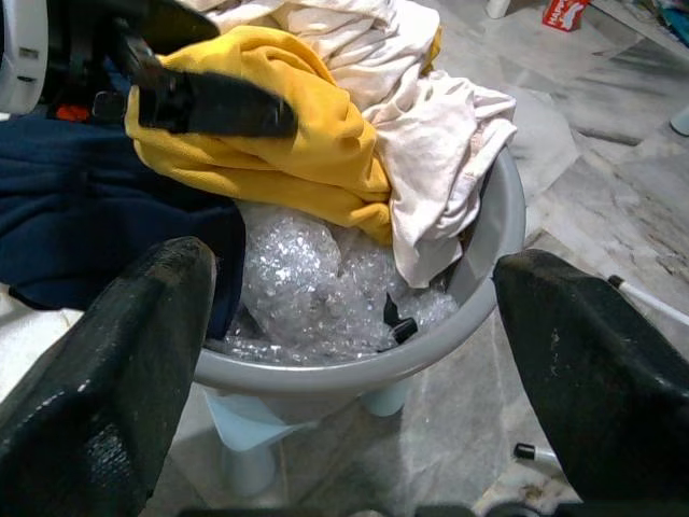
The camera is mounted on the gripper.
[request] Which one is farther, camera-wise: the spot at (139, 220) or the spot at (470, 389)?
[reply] Probably the spot at (470, 389).
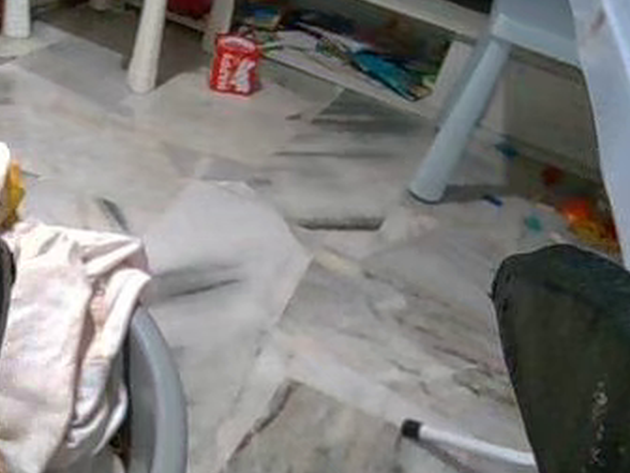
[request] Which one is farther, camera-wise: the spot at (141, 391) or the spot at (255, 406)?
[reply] Probably the spot at (255, 406).
